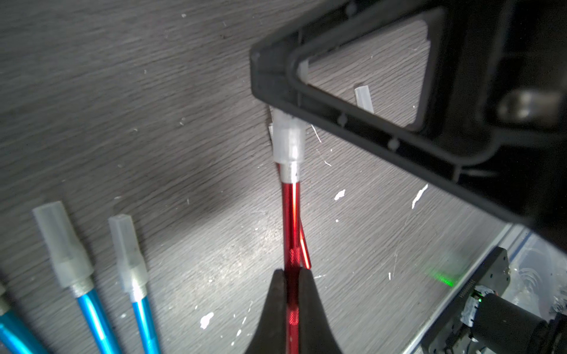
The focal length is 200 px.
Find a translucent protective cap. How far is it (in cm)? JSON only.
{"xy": [130, 263], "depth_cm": 11.1}
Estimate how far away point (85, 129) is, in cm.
10.4
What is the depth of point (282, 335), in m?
0.060
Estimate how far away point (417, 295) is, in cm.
24.1
